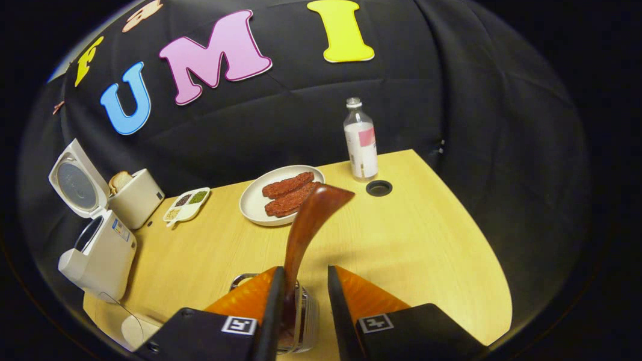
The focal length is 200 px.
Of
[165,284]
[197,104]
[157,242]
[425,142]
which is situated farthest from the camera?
[425,142]

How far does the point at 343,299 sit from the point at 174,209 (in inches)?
24.13

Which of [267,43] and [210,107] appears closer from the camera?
[267,43]

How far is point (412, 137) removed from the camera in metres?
0.655

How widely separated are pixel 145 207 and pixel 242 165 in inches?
16.95

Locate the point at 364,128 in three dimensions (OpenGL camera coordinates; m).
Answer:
(0.085, 0.112, -0.350)

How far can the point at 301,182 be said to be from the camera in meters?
0.443

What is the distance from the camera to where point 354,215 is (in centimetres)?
33.7

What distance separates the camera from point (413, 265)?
0.220m

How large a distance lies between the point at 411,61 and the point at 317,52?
12.71 inches

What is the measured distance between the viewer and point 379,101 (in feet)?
1.875

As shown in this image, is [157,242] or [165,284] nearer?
[165,284]

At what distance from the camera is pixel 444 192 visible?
12.75 inches

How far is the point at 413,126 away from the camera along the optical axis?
0.630 metres

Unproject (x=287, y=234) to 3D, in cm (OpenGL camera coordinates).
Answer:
(-5.9, -11.0, -32.8)

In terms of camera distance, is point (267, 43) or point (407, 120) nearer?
point (267, 43)

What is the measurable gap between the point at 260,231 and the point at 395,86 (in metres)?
0.626

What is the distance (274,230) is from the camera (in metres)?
0.347

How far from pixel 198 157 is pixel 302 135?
1.301ft

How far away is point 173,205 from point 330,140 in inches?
23.13

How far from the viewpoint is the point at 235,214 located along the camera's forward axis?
16.33 inches

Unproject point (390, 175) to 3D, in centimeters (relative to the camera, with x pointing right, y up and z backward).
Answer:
(15.8, 1.3, -41.8)

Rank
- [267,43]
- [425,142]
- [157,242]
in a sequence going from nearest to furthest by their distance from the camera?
[157,242]
[267,43]
[425,142]
